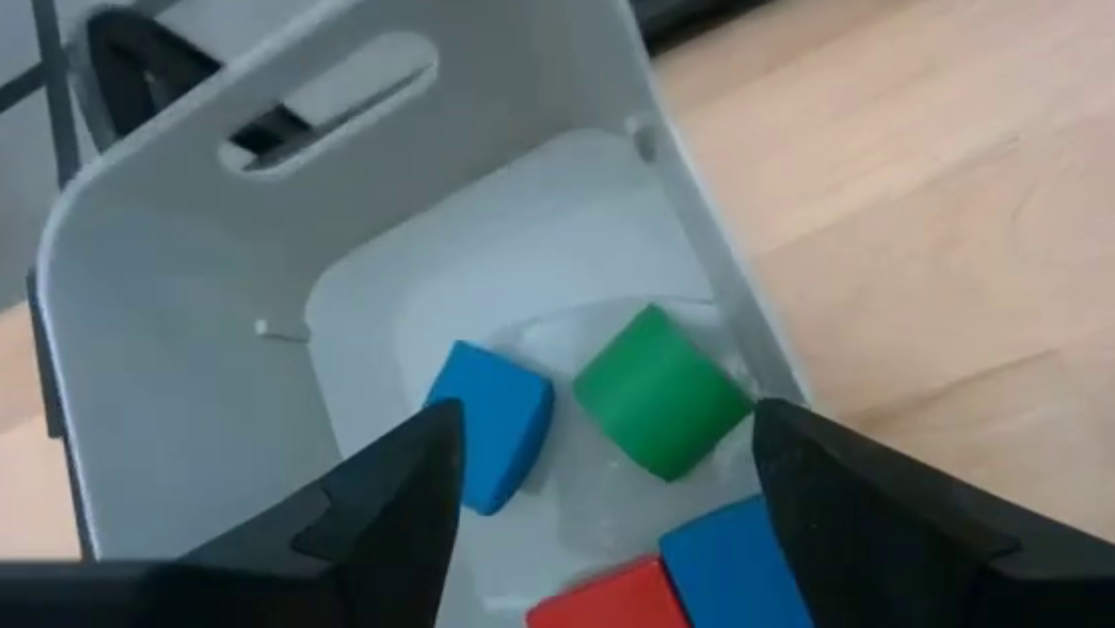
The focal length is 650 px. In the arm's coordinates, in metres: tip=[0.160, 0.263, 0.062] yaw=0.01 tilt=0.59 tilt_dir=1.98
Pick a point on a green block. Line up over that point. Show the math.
Green block: at (660, 389)
Going straight down, the gripper lands at: (637, 438)
Offset right in the picture: about 0.005 m
Offset up in the picture: about 0.011 m
Picture right, in the arm's axes = (cos(yaw), sin(yaw)) = (cos(0.01), sin(0.01)) = (1.000, 0.010)
Picture up, in the arm's axes = (-sin(yaw), cos(yaw)) = (-0.010, 1.000)
Move = offset right * picture right + offset up * picture up = 0.005 * (1.000, 0.010) + 0.011 * (-0.010, 1.000) = (0.005, 0.011) m
Goal = tip + move = (0.160, 0.263) + (0.005, 0.011) = (0.165, 0.274) m
Distance to move = sqrt(0.005^2 + 0.011^2) = 0.012 m
Lined up before moving (within 0.02 m)? 0.012 < 0.02, so yes
